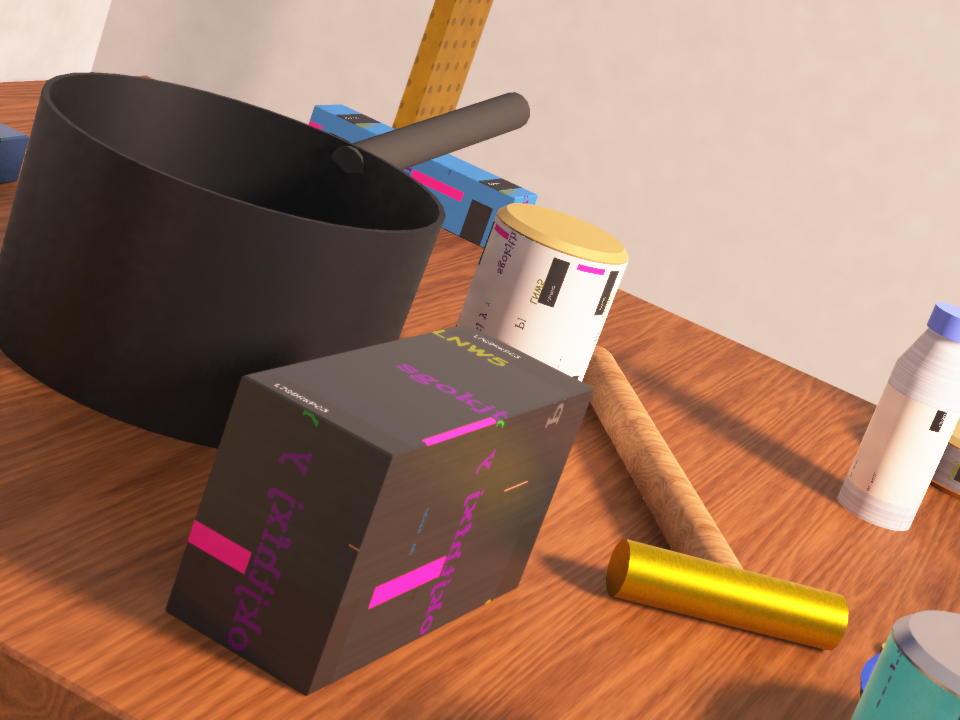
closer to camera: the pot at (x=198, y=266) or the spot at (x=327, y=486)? spot at (x=327, y=486)
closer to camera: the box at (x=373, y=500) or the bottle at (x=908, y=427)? box
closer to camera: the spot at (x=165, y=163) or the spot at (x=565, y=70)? spot at (x=165, y=163)
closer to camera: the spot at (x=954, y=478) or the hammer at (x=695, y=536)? hammer at (x=695, y=536)
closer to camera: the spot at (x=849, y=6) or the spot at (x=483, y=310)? spot at (x=483, y=310)
